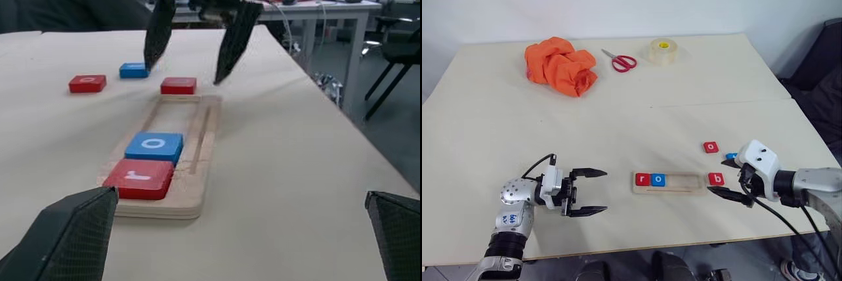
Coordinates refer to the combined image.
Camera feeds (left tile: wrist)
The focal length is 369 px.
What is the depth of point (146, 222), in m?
0.183
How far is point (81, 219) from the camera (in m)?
0.075
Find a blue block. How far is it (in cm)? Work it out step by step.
Location: (134, 70)
Opposite edges: (119, 70), (146, 70)
Size in pixels = 146 − 119 = 27 px
True size ≈ 2.9 cm
Depth = focal length × true size ÷ size in pixels = 369 × 2.9 ÷ 27 = 39.6 cm
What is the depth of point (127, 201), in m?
0.188
